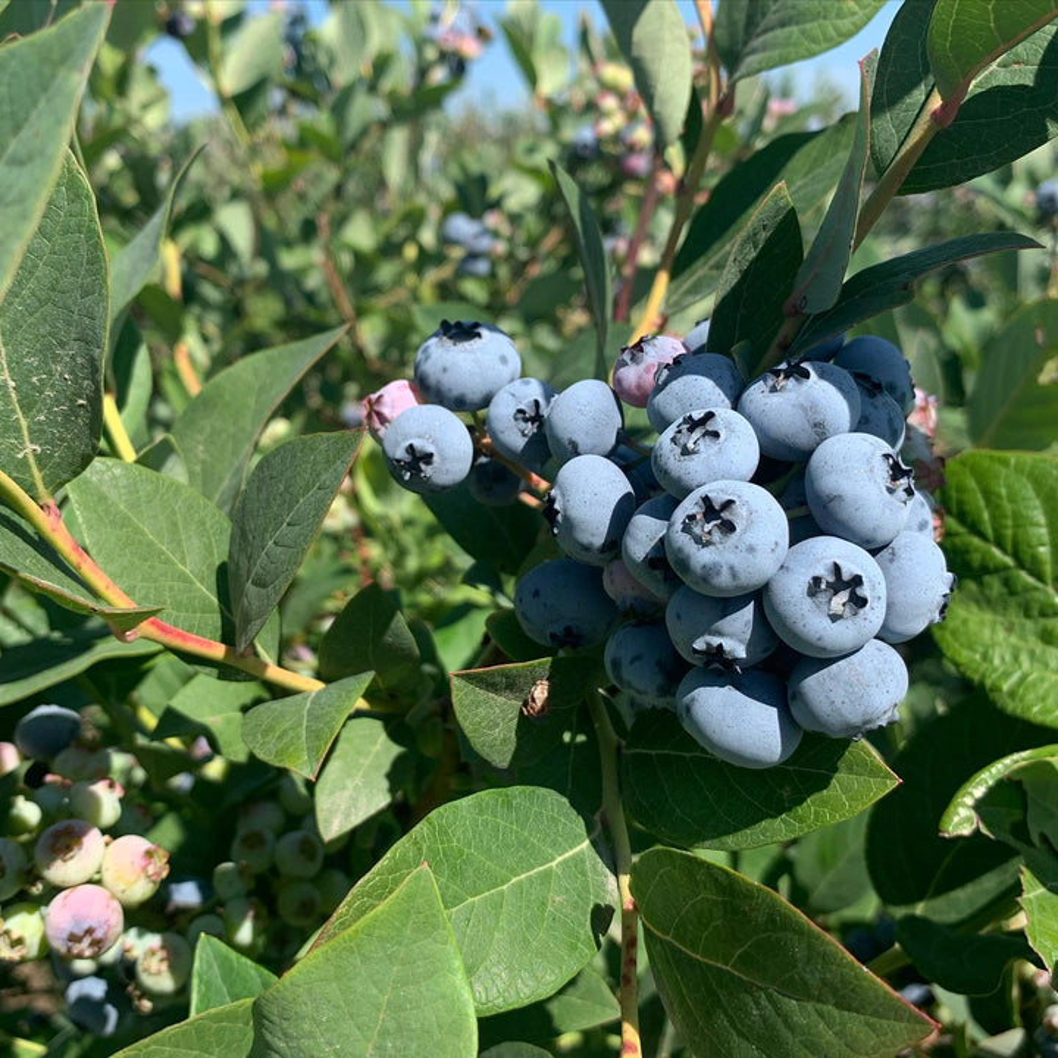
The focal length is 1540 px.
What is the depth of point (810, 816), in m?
0.219
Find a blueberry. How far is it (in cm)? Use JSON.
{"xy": [826, 597], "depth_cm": 19.8}
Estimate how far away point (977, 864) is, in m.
0.288
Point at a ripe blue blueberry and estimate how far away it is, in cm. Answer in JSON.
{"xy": [728, 538], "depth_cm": 19.7}
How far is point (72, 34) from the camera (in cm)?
16.2
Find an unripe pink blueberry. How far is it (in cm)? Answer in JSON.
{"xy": [84, 922], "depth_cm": 25.7}
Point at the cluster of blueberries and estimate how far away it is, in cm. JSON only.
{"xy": [701, 523], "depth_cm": 19.9}
